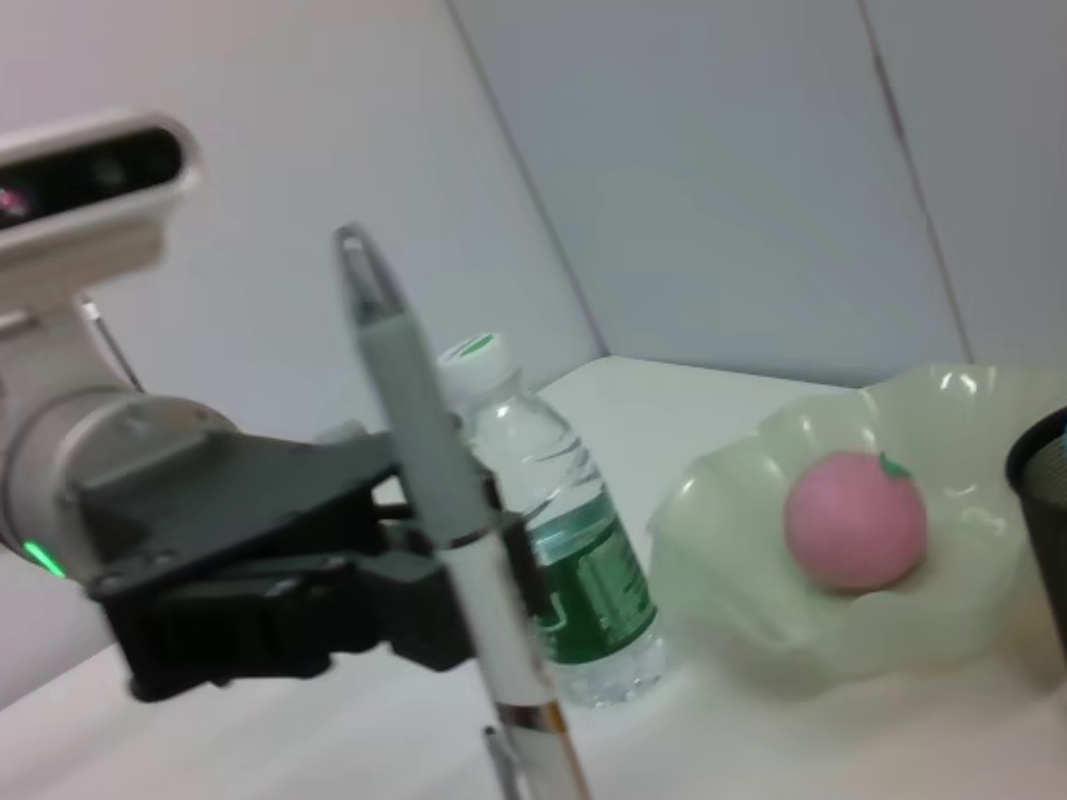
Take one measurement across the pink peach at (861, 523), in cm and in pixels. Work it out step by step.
Actual span: about 6.1 cm
Opposite edges: (785, 523), (925, 523)
Apparent span = 925 - 785 = 140 px
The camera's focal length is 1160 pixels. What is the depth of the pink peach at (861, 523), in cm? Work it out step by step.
Depth = focal length * actual span / apparent span = 1160 * 6.1 / 140 = 50.5 cm
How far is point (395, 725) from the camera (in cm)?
59.9
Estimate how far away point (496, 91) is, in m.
0.94
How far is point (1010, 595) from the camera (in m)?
0.43
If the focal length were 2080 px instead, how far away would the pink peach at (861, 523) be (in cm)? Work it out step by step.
Depth = focal length * actual span / apparent span = 2080 * 6.1 / 140 = 90.6 cm
